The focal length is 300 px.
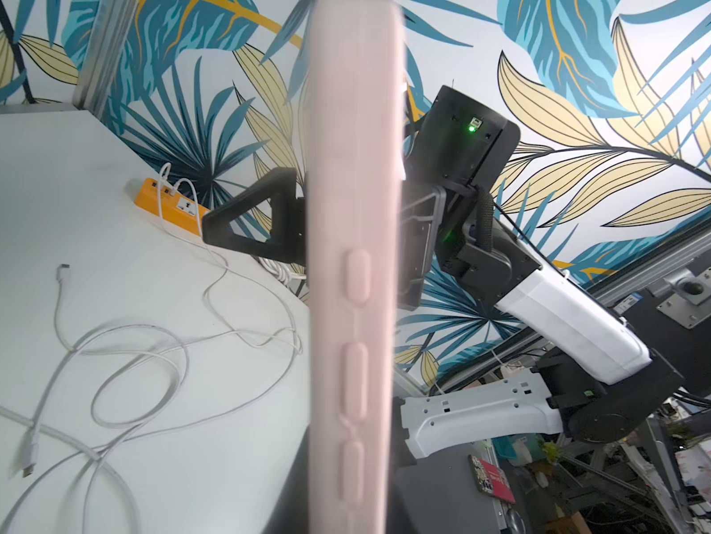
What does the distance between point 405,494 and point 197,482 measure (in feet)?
1.261

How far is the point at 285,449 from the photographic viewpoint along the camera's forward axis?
454 millimetres

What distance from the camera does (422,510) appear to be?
0.566m

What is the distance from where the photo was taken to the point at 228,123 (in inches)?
23.08

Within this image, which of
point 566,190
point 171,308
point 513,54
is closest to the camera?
point 171,308

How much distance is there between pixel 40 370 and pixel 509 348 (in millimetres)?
832

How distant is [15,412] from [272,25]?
602 mm

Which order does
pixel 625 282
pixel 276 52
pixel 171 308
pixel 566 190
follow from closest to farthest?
pixel 171 308 → pixel 276 52 → pixel 566 190 → pixel 625 282

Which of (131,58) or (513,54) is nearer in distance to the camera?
(513,54)

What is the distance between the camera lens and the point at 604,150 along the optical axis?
0.540m

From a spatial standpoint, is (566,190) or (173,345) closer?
(173,345)

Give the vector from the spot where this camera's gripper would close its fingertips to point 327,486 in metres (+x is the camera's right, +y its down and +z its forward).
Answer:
(0.000, -0.012, -0.040)

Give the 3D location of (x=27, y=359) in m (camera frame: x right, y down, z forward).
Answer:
(-0.350, 0.092, 0.298)

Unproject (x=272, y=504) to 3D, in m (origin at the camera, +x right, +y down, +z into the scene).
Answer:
(-0.112, 0.297, 0.394)

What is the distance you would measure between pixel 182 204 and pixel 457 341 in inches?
27.16

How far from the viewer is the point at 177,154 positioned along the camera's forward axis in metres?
0.628

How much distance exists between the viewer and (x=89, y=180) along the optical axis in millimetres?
476

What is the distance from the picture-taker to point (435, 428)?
43.4 cm

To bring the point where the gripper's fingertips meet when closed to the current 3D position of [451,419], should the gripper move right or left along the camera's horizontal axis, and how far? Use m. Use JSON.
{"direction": "right", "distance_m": 0.140}

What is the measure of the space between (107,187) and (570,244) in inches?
34.34

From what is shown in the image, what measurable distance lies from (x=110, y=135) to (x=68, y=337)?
42.6cm

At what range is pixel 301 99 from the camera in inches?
21.71

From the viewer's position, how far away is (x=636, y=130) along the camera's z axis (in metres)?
0.522

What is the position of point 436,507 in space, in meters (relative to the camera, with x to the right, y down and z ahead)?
(0.157, 0.441, 0.599)

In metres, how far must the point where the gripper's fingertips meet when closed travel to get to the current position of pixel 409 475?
0.610

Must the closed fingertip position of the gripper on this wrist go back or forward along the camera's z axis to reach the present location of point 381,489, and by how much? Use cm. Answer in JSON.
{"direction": "back", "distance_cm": 3.9}
